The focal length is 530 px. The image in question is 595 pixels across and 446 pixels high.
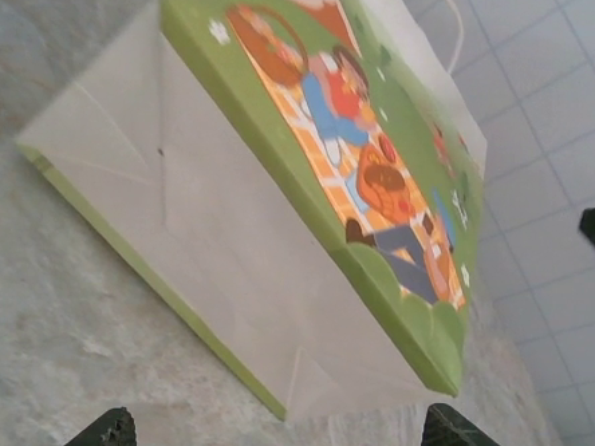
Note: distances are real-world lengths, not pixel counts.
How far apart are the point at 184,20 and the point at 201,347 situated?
0.17 metres

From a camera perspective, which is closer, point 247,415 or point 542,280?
point 247,415

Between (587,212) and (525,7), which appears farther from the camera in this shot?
(525,7)

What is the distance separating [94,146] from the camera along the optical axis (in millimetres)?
220

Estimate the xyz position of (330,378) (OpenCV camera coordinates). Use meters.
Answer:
(0.017, 0.079, 0.265)

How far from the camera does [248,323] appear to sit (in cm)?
26.1

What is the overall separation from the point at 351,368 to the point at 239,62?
0.15m

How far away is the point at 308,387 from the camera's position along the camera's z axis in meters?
0.28

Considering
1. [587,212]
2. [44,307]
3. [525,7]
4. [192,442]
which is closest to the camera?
[44,307]

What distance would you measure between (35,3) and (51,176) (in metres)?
0.13

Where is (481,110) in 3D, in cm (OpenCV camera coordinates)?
(23.1, -14.1, 68.0)

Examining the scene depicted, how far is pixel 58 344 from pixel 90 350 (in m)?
0.01

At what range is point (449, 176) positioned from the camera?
32.5 cm

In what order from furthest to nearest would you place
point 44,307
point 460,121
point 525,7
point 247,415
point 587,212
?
point 525,7 → point 460,121 → point 587,212 → point 247,415 → point 44,307

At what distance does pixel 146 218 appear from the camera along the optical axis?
23.8cm

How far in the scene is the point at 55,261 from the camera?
0.24 metres

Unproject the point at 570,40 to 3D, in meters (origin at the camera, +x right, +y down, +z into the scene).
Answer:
(0.308, -0.206, 0.618)

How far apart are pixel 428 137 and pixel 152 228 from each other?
6.89 inches

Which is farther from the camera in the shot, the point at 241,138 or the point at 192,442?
the point at 192,442

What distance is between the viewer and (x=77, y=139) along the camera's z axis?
0.22 metres

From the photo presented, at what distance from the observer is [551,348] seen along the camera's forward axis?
26.69 inches

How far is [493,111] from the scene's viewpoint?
67.2cm

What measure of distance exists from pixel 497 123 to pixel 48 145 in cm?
57.8
